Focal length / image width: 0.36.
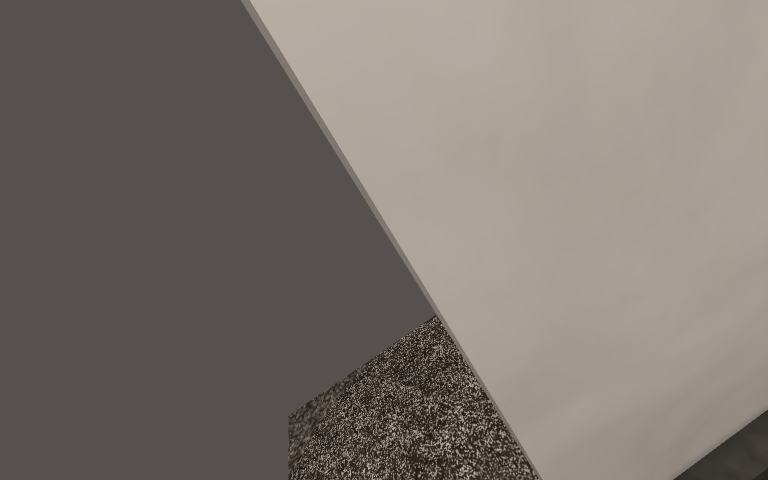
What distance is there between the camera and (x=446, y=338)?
131.2 centimetres

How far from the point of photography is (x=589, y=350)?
0.363 metres

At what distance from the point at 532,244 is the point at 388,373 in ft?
3.958

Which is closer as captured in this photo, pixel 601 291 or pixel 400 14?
pixel 400 14

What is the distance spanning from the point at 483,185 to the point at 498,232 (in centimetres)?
4.7

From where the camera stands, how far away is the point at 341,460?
1.119 metres

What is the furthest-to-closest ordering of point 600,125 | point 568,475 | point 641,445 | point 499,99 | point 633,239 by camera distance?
point 641,445 → point 568,475 → point 633,239 → point 600,125 → point 499,99

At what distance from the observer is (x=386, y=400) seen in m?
1.221

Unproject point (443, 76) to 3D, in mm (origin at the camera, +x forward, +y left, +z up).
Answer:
(196, -39, 108)

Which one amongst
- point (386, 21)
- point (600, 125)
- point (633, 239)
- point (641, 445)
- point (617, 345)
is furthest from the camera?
point (641, 445)

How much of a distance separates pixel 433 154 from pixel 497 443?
1.035 m

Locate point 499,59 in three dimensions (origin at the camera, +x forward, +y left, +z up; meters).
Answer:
(0.202, -0.078, 0.123)

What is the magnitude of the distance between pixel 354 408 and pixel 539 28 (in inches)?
54.66

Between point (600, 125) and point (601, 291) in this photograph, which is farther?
point (601, 291)

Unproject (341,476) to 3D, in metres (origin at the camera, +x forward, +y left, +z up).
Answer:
(1.073, 0.153, -0.854)

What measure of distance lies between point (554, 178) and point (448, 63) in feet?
0.439

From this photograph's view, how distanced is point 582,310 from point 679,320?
0.191 m

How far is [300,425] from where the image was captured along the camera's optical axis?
1336mm

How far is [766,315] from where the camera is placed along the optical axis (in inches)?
18.54

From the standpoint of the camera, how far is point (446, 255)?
24.9 centimetres

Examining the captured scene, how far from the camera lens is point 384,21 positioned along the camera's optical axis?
0.573ft

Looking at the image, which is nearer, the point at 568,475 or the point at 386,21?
the point at 386,21

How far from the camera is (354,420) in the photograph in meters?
1.222
